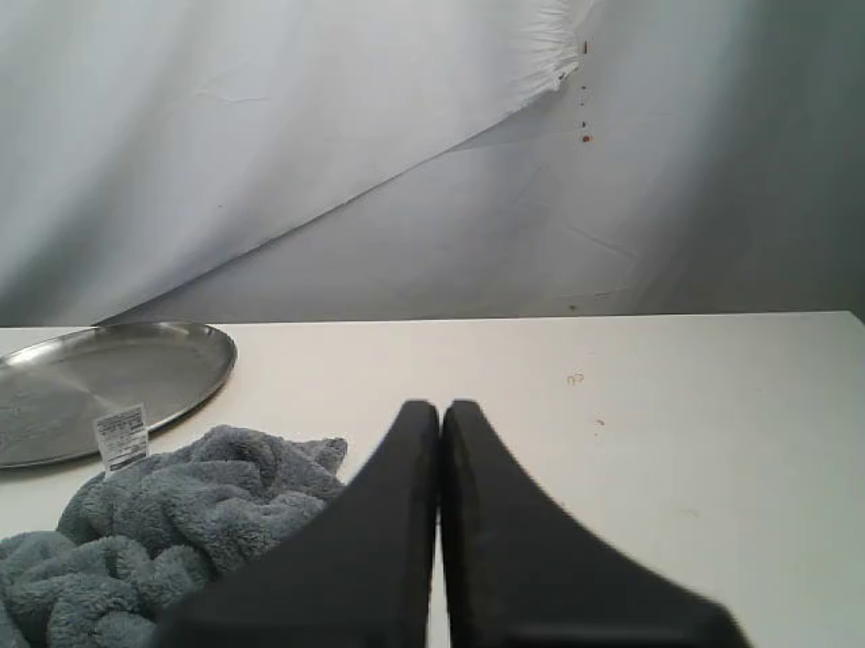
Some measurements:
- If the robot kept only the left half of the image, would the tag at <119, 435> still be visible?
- yes
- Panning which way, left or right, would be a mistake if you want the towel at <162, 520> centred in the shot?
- right
